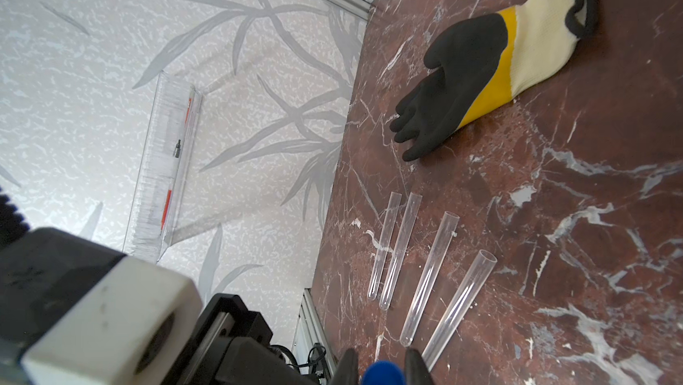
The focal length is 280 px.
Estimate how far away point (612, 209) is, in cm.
16.1
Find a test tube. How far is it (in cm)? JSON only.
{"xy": [449, 222], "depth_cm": 28.0}
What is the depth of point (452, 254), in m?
0.272
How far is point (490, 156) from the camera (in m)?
0.251
